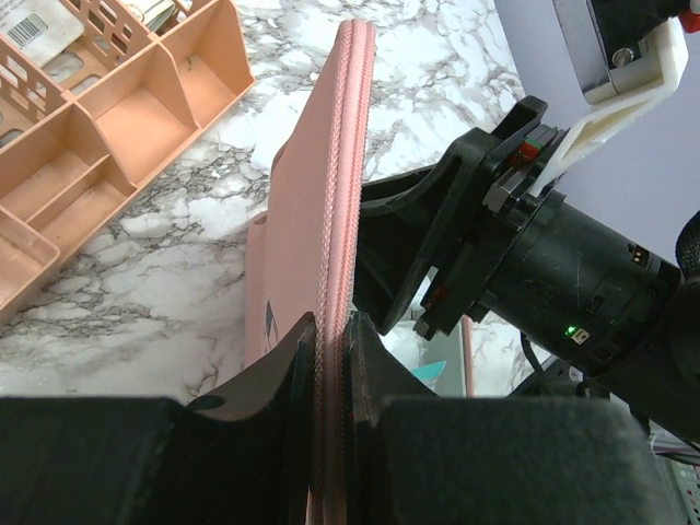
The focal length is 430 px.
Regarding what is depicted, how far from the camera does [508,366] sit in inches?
25.05

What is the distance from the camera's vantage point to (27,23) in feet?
1.051

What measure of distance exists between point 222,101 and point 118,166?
155 mm

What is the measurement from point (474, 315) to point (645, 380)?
6.8 centimetres

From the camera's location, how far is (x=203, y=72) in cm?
42.4

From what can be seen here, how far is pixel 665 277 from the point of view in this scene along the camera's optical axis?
16.0 centimetres

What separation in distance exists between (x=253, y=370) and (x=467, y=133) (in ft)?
0.356

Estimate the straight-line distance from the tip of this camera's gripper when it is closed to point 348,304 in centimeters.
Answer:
2.4

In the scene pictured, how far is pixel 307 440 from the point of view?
104mm

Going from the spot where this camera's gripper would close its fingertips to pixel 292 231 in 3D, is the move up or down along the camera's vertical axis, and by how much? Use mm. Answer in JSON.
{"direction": "up", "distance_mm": 34}

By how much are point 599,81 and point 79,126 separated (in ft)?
1.029

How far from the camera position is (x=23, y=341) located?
0.309 meters

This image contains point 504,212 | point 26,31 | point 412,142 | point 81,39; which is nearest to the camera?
point 504,212

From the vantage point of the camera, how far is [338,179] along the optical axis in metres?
0.132

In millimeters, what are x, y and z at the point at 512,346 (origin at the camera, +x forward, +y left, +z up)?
(651, -241, -119)

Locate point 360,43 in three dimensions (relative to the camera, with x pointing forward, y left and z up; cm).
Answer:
(14.3, -0.2, 7.6)

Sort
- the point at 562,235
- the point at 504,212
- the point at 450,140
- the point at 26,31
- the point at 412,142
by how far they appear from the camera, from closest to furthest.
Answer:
the point at 504,212
the point at 562,235
the point at 26,31
the point at 412,142
the point at 450,140

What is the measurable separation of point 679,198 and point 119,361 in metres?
0.837

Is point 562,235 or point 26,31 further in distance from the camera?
point 26,31

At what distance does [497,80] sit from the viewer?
0.749m

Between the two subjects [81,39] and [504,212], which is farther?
[81,39]

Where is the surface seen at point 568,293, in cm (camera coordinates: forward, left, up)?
(16.5, -8.3, -1.0)

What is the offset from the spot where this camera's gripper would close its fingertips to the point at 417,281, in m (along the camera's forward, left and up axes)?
(0.038, -0.035, 0.013)

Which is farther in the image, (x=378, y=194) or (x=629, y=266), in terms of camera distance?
(x=378, y=194)

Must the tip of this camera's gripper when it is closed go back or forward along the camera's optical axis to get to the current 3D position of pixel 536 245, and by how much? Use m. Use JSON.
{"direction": "forward", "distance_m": 0.018}

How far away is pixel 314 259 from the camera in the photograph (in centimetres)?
13.5

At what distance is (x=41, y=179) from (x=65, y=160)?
0.076 feet
